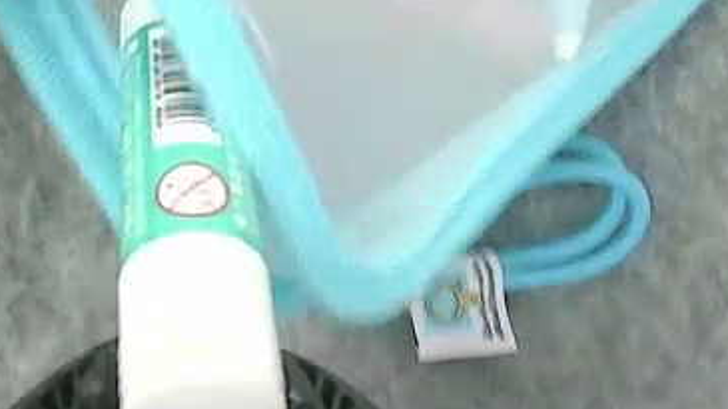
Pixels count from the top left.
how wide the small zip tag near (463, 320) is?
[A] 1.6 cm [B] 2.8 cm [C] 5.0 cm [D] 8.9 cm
[B]
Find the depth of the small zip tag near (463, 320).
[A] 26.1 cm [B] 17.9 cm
[A]
